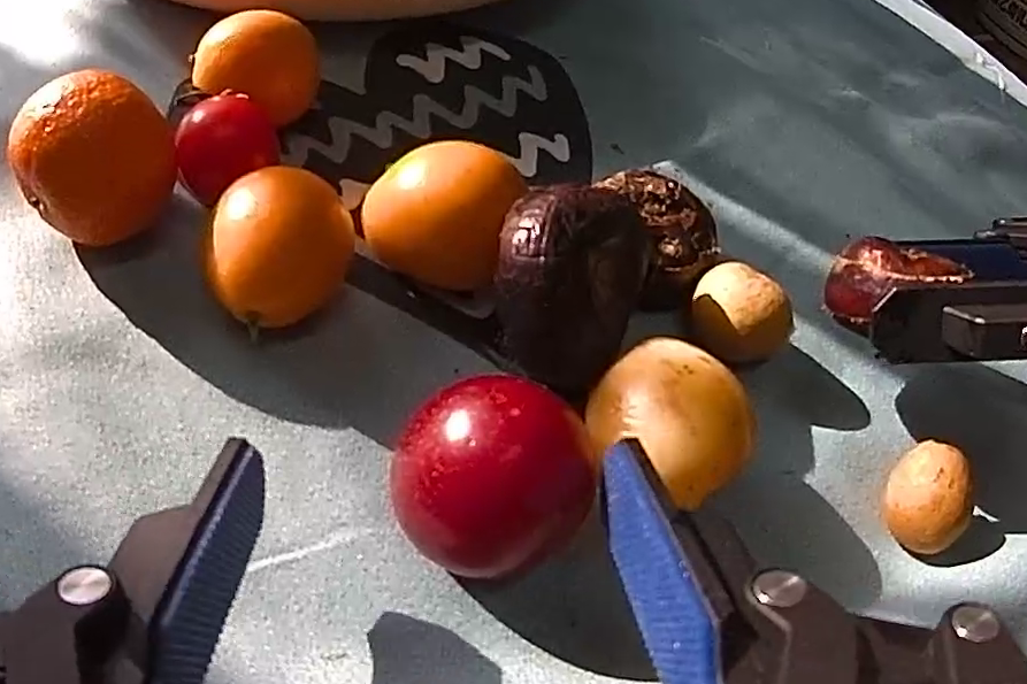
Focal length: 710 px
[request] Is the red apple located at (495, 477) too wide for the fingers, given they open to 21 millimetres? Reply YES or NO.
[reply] YES
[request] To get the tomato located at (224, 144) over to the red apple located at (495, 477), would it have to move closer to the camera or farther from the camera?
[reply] Closer
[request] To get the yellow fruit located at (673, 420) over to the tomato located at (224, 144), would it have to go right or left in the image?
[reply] Left
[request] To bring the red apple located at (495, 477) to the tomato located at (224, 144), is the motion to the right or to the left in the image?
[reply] Left
